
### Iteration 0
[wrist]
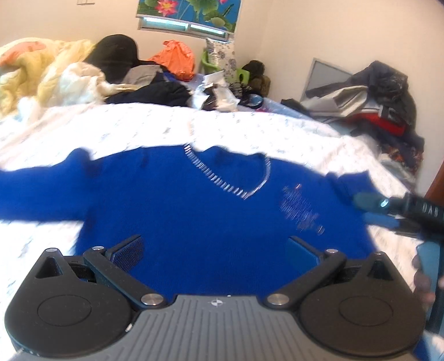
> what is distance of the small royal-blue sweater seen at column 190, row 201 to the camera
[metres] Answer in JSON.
{"estimate_m": 0.279}
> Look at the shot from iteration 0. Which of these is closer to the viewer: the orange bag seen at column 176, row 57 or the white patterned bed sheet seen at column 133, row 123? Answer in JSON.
{"estimate": "white patterned bed sheet"}

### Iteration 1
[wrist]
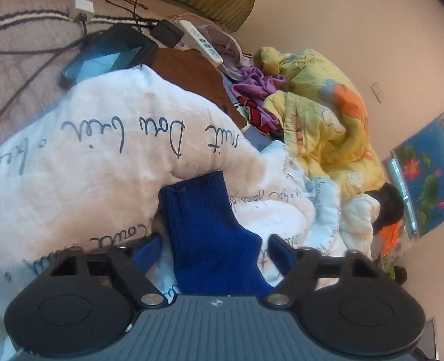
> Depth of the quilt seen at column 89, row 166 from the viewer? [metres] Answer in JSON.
{"estimate_m": 0.100}
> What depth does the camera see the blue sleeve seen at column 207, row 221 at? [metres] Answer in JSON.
{"estimate_m": 0.159}

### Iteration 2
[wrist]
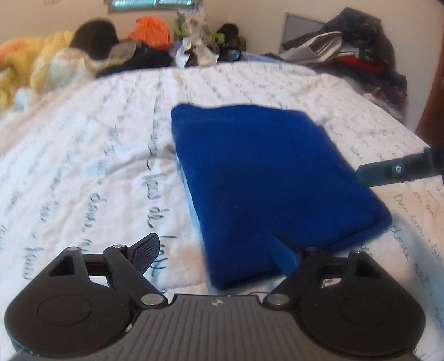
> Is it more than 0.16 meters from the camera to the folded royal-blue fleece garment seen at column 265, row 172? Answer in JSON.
{"estimate": true}
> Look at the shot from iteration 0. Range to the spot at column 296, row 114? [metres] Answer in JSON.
{"estimate_m": 0.857}
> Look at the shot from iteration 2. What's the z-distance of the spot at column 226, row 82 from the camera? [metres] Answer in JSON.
{"estimate_m": 0.542}
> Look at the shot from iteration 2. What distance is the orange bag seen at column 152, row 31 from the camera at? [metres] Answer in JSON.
{"estimate_m": 1.188}
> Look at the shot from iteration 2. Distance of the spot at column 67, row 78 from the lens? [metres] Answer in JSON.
{"estimate_m": 0.537}
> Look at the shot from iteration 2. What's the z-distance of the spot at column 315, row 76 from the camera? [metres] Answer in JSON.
{"estimate_m": 0.752}
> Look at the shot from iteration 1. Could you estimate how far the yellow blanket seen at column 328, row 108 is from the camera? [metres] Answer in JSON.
{"estimate_m": 0.499}
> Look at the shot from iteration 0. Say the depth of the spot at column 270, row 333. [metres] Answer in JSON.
{"estimate_m": 0.044}
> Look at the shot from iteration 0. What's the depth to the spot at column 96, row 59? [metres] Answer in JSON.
{"estimate_m": 0.646}
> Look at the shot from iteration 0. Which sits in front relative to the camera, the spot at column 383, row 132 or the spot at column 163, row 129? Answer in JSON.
{"estimate": "spot at column 163, row 129"}
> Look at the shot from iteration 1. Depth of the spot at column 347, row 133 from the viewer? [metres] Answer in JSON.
{"estimate_m": 0.506}
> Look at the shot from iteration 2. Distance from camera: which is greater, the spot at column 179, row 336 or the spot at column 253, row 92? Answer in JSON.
{"estimate": "spot at column 253, row 92"}
